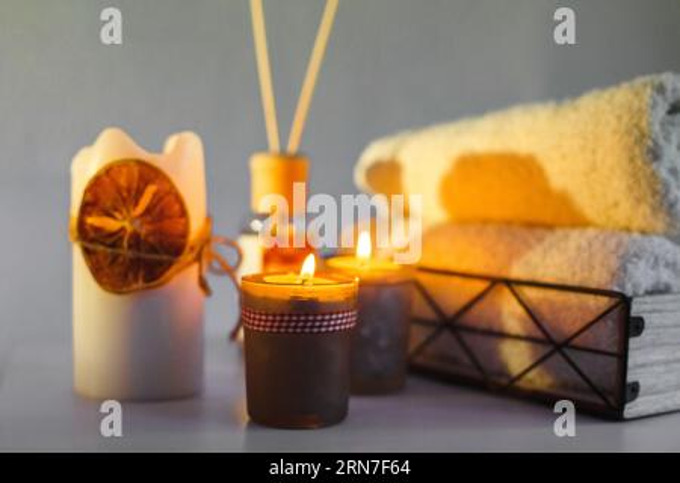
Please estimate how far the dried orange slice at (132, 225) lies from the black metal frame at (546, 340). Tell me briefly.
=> The distance is about 21.4 cm.
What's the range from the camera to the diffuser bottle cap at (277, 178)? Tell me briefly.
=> The diffuser bottle cap at (277, 178) sits about 81.7 cm away.
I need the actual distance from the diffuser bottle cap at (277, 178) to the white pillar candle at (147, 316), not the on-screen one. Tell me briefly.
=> Around 13.8 cm, point to point.
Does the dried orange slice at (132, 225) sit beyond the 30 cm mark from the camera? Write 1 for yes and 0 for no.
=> 1
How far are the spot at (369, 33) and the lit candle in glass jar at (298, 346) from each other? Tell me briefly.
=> Straight line: 29.4 cm.
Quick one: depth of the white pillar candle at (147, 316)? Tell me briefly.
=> Looks like 71.7 cm.
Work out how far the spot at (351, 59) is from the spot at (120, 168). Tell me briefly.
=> The distance is about 24.8 cm.
